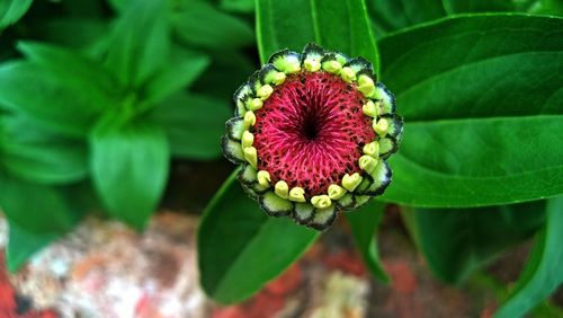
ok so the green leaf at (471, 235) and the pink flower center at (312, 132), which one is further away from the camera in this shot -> green leaf
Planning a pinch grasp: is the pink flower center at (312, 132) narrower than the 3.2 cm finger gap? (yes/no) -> yes
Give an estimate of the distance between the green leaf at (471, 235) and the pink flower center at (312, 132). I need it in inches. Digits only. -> 3
